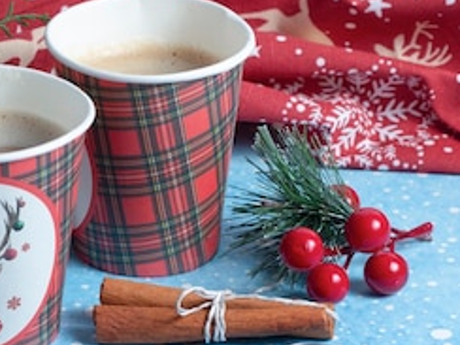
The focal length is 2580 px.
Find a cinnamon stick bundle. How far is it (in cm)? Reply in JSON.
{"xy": [181, 328], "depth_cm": 94.0}
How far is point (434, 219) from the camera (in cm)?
104.7
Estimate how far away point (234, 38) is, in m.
1.011
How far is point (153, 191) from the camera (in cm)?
97.4
